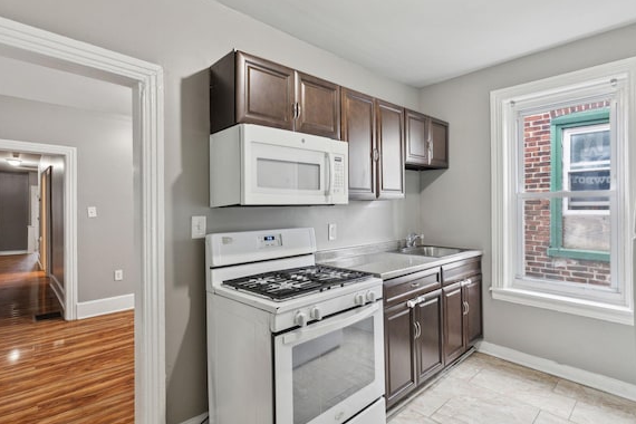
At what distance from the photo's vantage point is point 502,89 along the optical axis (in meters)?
2.95

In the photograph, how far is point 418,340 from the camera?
7.73 ft

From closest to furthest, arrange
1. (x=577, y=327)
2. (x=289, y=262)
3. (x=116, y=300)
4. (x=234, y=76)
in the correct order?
(x=234, y=76) → (x=289, y=262) → (x=577, y=327) → (x=116, y=300)

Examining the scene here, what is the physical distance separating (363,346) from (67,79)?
11.1ft

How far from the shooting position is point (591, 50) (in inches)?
99.3

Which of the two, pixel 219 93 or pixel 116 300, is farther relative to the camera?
pixel 116 300

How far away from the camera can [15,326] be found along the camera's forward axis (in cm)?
375

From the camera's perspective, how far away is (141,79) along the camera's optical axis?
175 centimetres

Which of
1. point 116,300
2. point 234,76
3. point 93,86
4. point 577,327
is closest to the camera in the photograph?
point 234,76

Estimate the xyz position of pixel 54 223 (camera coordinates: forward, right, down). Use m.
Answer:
(5.13, -3.96, 0.18)

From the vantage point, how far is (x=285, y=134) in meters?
1.86

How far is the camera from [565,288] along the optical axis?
9.12ft

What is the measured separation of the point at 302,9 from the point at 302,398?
2.19 meters

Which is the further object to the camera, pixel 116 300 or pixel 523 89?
pixel 116 300

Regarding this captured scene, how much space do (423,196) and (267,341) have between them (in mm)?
2582

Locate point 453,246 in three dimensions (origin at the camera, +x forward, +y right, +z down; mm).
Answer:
(3312, 1308, 330)

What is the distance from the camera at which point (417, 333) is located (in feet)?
7.69

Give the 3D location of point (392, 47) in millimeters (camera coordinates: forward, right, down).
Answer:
(2671, 574, -1273)

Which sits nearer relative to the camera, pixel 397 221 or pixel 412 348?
pixel 412 348

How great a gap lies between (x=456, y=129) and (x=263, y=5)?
6.88 ft

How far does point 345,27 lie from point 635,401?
10.5 feet

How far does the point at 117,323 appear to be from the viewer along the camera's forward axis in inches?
155

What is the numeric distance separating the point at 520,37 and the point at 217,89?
221 centimetres
